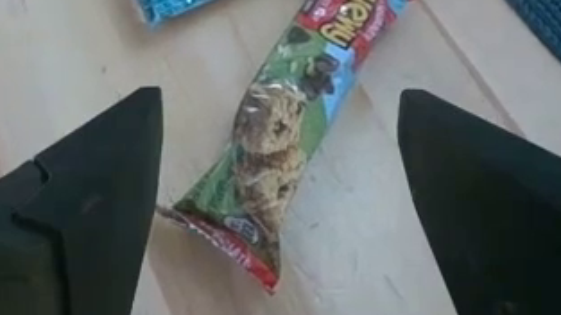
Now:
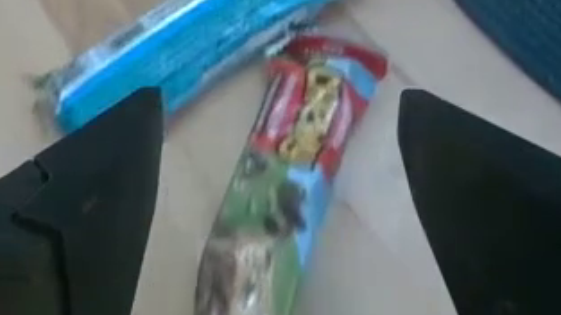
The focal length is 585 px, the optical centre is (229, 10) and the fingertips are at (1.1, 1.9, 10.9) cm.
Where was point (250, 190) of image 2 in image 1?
[291, 54]
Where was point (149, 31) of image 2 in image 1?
out of view
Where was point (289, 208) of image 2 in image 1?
[322, 74]
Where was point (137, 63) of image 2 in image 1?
out of view
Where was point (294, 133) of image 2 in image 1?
[334, 21]
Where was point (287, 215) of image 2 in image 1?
[320, 79]
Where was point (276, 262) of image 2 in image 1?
[306, 112]
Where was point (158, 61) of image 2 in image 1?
out of view
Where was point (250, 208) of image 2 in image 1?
[290, 67]
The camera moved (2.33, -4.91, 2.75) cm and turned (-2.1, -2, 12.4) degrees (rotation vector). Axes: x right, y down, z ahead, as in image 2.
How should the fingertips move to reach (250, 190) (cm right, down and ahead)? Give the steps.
Match in image 1: (291, 54)
Lens distortion: small
With the camera's turn undone = (291, 54) rotated by (2.1, 2, -12.4) degrees = (317, 16)
Shift in y = 16 − 190 = -174 px
Pixels from centre = 16 − 10 = 6 px
Depth = (focal length × move down − pixels from centre × move ahead) ÷ shift = (585 × (-4.91) − 6 × 2.75) ÷ (-174) = (-2872.35 − 16.5) ÷ (-174) = -2888.85 ÷ (-174) = 16.6 cm
Right of the camera = (x − centre x) × depth ÷ focal length = (250 − 229) × 16.6 ÷ 585 = 0.6 cm
Down from the camera = (y − centre y) × depth ÷ focal length = (190 − 10) × 16.6 ÷ 585 = 5.1 cm
From the fingertips = (right, down, depth) − fingertips = (0.6, 5.1, 16.6) − (1.1, 1.9, 10.9) = (-0.5, 3.2, 5.7) cm
Between the fingers? no
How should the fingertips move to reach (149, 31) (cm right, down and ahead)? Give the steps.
Match in image 1: out of view, so can't triangulate
Depth by eye ≈ 19.5 cm
Right of the camera = (x − centre x) × depth ÷ focal length = (149 − 229) × 19.5 ÷ 585 = -2.7 cm
Down from the camera = (y − centre y) × depth ÷ focal length = (31 − 10) × 19.5 ÷ 585 = 0.7 cm
From the fingertips = (right, down, depth) − fingertips = (-2.7, 0.7, 19.5) − (1.1, 1.9, 10.9) = (-3.8, -1.2, 8.6) cm
Between the fingers? no
